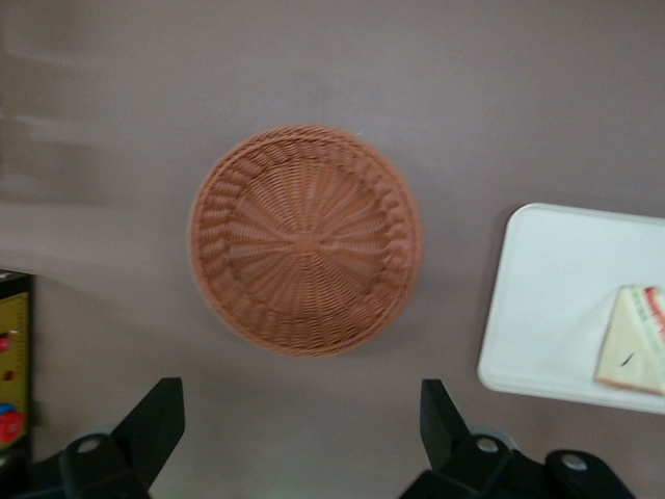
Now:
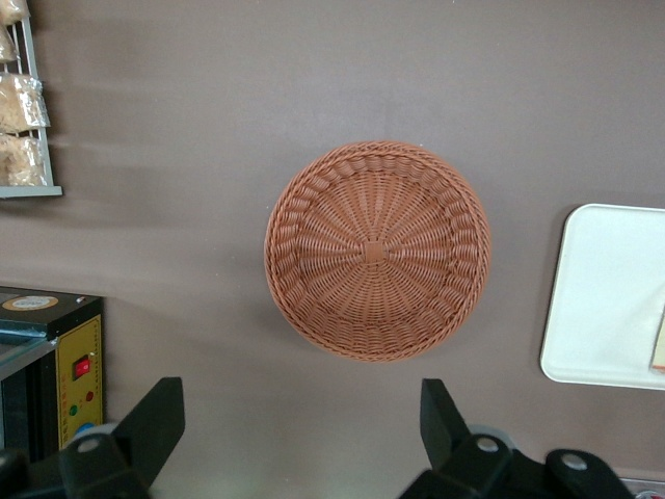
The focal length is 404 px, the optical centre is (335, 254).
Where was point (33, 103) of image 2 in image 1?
out of view
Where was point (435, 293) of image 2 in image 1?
[369, 289]
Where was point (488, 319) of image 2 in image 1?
[426, 320]
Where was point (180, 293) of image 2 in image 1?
[110, 275]
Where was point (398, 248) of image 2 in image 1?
[330, 240]
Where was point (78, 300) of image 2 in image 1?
[2, 276]
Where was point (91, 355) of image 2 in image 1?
[13, 333]
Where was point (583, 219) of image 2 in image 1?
[527, 220]
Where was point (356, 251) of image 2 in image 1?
[288, 240]
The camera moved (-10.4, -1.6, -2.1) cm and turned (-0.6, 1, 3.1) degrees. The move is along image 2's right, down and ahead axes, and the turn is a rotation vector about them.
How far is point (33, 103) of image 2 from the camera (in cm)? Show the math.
Match in image 1: out of view, so can't triangulate
Depth by eye ≈ 52.4 cm
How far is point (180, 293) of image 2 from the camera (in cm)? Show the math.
Match in image 1: (110, 275)
Lens distortion: small
Without the rotation = (110, 275) rotated by (0.6, -1, -3.1) degrees = (102, 283)
Shift in x = 102 − 180 = -78 px
Pixels from centre = 102 − 335 = -233 px
Depth = (focal length × move right − pixels from centre × move ahead) ÷ shift = (404 × (-10.4) − (-233) × (-2.1)) ÷ (-78) = (-4201.6 − 489.3) ÷ (-78) = -4690.9 ÷ (-78) = 60.1 cm
